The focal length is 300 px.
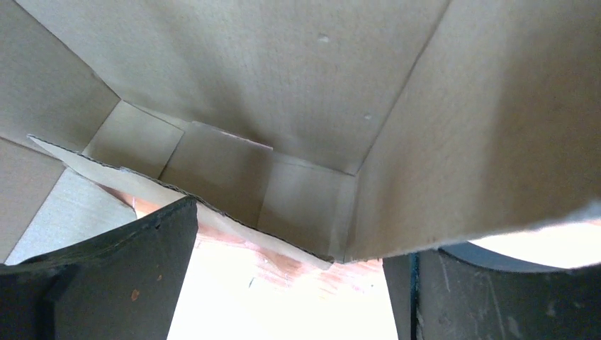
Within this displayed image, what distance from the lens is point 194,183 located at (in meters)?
0.214

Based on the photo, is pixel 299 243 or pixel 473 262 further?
pixel 299 243

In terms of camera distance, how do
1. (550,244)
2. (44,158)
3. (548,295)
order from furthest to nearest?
(44,158) > (550,244) > (548,295)

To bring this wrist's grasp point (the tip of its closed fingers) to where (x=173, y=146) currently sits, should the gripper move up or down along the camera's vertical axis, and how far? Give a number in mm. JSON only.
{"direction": "up", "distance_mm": 33}

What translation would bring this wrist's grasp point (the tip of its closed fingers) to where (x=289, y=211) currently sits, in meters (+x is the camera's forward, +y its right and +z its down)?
(0.056, 0.001, 0.011)

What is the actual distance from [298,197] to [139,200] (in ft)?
0.370

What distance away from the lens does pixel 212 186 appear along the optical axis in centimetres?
21.2

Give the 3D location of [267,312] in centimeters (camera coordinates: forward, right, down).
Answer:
(20.1, -2.0, 9.6)

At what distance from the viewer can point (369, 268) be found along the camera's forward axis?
198 millimetres

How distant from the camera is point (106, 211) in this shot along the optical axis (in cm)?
21.9

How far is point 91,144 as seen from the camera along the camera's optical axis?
0.738ft

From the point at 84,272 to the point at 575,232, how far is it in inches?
9.93

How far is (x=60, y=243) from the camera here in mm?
219

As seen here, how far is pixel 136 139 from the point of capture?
0.728ft

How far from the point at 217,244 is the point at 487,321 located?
0.176m

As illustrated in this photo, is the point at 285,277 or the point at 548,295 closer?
the point at 548,295

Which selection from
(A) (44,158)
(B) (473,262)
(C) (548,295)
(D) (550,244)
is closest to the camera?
(C) (548,295)

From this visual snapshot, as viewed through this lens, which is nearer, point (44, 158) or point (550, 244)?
point (550, 244)

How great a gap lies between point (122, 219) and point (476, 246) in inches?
8.66

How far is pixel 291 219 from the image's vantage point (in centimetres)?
20.5

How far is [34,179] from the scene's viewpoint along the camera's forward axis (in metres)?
0.218

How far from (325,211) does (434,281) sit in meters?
0.123

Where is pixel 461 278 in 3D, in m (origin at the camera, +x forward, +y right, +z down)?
(0.069, 0.037, 0.025)

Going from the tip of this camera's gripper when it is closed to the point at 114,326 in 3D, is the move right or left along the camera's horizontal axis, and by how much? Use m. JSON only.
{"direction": "left", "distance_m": 0.045}

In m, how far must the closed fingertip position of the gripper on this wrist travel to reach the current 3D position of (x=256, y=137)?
0.070

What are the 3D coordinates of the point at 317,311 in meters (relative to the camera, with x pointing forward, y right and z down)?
(0.198, 0.013, 0.094)

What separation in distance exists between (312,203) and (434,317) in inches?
4.98
